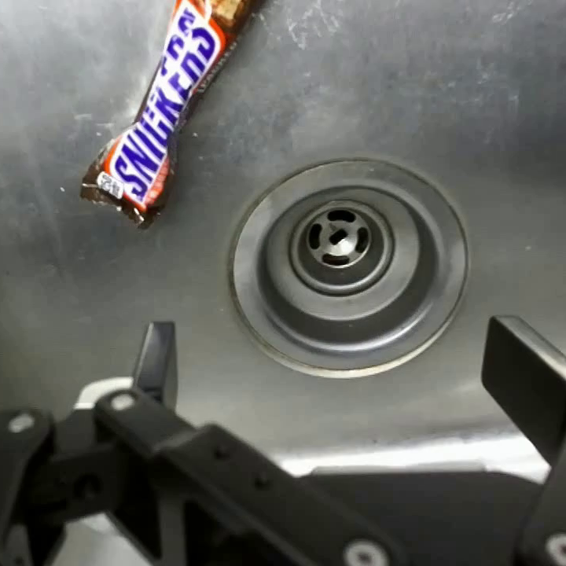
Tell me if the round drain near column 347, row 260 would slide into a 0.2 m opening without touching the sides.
Yes
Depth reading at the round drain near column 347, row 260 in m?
0.316 m
